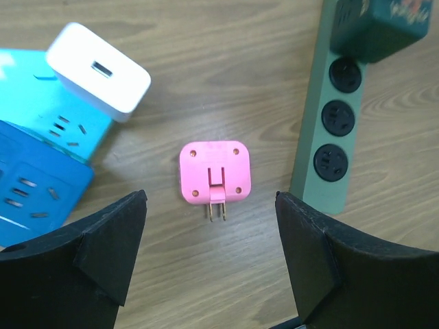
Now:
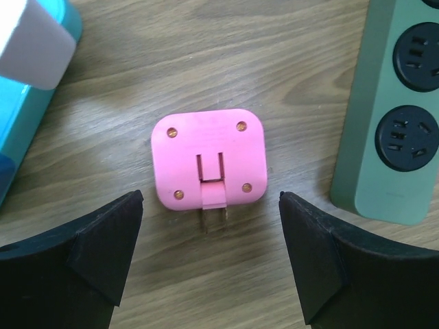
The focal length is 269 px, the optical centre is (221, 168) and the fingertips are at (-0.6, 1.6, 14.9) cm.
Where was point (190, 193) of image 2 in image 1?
[202, 192]
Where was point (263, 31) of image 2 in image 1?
[247, 95]
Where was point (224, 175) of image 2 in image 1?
[224, 181]
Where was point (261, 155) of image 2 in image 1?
[247, 170]
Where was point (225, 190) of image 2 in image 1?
[225, 191]
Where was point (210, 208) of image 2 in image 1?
[215, 203]
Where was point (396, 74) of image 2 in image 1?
[324, 126]
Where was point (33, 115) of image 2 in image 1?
[104, 137]
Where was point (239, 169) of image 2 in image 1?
[234, 178]
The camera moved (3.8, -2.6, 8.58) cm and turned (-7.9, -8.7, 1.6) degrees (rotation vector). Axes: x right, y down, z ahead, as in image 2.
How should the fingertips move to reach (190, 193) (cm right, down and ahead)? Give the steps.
Match in image 1: (202, 192)
Lens distortion: small
With the camera's turn undone = (202, 192) rotated by (7.9, 8.7, -1.6) degrees = (243, 155)
Parallax in x = 243 - 190 = 53 px
Pixels from centre = 243 - 221 = 22 px
Depth = (focal length · move right - pixels from centre · move ahead) / parallax = (269 · 3.8 - 22 · 8.58) / 53 = (1022.2 - 188.76) / 53 = 833.44 / 53 = 15.7 cm
Right of the camera = (x - centre x) · depth / focal length = (190 - 221) · 15.7 / 269 = -1.8 cm
Down from the camera = (y - centre y) · depth / focal length = (193 - 168) · 15.7 / 269 = 1.5 cm
Offset = (right, down, depth) - fingertips = (-1.8, 1.5, 15.7) - (-0.6, 1.6, 14.9) = (-1.2, -0.1, 0.8) cm
Between the fingers? maybe
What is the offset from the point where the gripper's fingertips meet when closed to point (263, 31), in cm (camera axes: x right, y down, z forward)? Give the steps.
Match in image 1: (247, 95)
Lens distortion: small
With the camera's turn undone = (247, 95) rotated by (7.9, 8.7, -1.6) degrees = (289, 49)
Parallax in x = 289 - 263 = 26 px
Pixels from centre = 289 - 221 = 68 px
Depth = (focal length · move right - pixels from centre · move ahead) / parallax = (269 · 3.8 - 68 · 8.58) / 26 = (1022.2 - 583.44) / 26 = 438.76 / 26 = 16.9 cm
Right of the camera = (x - centre x) · depth / focal length = (263 - 221) · 16.9 / 269 = 2.6 cm
Down from the camera = (y - centre y) · depth / focal length = (31 - 168) · 16.9 / 269 = -8.6 cm
Offset = (right, down, depth) - fingertips = (2.6, -8.6, 16.9) - (-0.6, 1.6, 14.9) = (3.2, -10.2, 2.0) cm
Between the fingers? no
